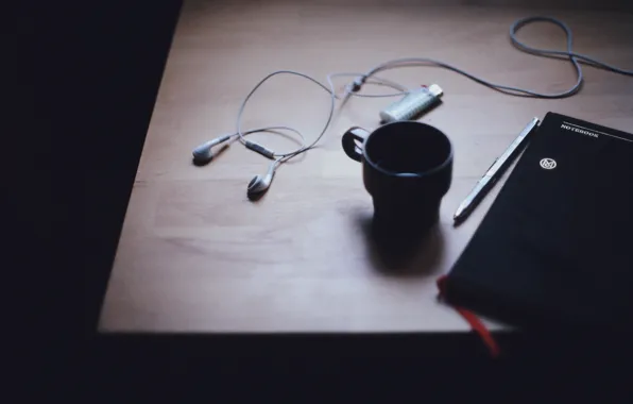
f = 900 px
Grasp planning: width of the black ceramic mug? 8.0 cm
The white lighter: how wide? 2.4 cm
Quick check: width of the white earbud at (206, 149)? 1.7 cm
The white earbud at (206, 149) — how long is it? 4.4 cm
